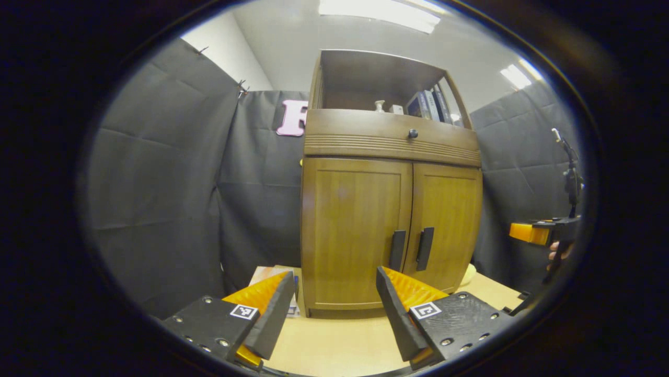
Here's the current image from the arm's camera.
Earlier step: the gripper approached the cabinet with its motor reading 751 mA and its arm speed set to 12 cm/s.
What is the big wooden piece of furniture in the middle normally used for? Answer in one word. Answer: Storage
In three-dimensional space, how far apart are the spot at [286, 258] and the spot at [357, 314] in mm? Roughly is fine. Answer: 650 mm
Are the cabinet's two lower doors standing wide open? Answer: No, both lower doors are closed.
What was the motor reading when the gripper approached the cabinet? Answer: 751 mA
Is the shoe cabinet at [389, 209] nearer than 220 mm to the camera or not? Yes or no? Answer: no
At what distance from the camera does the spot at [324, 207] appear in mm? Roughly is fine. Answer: 408 mm
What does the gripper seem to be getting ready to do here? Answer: Possibly open the cabinet
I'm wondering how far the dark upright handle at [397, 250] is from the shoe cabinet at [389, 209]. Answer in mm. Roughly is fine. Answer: 122 mm
